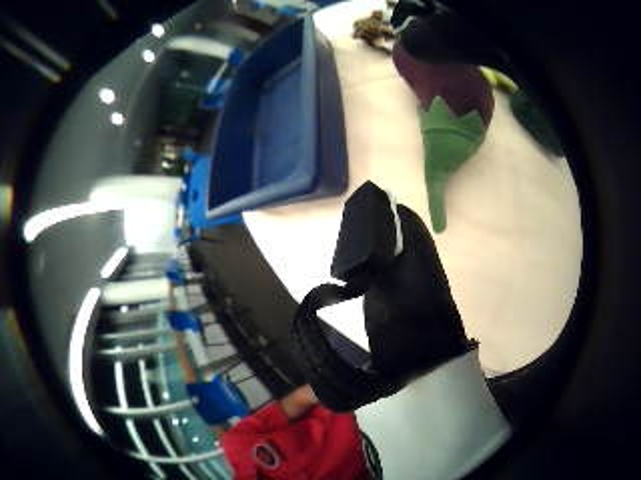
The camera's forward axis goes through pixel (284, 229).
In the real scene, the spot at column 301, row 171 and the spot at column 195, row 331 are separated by 2.117m, point to point.
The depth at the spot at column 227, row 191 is 0.266m.
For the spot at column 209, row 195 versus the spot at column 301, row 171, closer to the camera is the spot at column 301, row 171.
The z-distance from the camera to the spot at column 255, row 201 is 0.141m.
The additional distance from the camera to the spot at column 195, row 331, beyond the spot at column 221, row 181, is 1.190m.
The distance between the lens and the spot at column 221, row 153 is 0.260m.
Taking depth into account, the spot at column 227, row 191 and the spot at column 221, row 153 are 0.076m apart.
